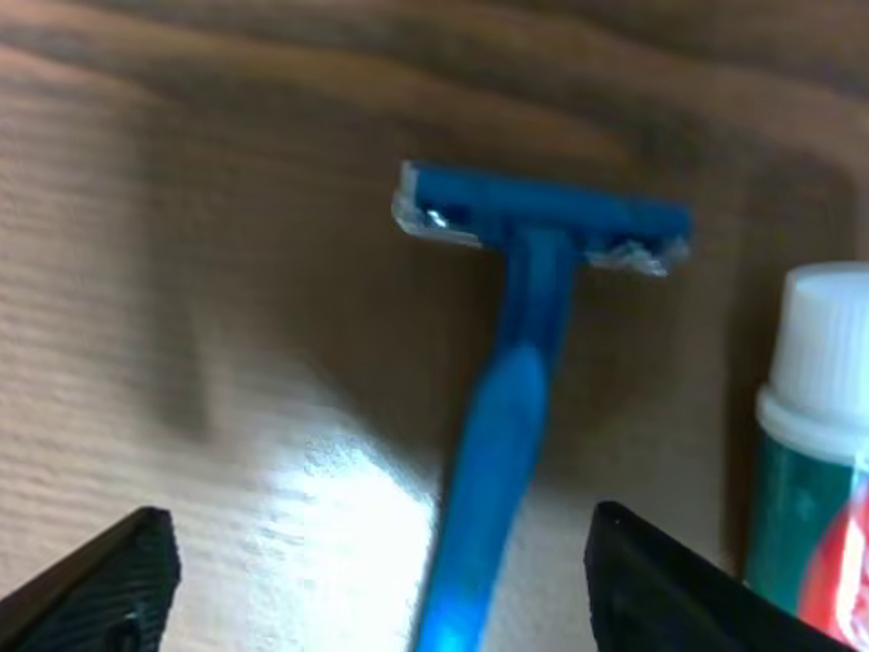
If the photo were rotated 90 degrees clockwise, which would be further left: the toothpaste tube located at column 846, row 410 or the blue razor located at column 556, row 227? The toothpaste tube.
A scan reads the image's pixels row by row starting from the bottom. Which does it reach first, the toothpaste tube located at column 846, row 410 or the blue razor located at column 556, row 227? The toothpaste tube.
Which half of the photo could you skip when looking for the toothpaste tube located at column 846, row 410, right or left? Left.
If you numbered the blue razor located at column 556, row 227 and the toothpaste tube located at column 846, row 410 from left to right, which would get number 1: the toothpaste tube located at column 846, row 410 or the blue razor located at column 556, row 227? The blue razor.
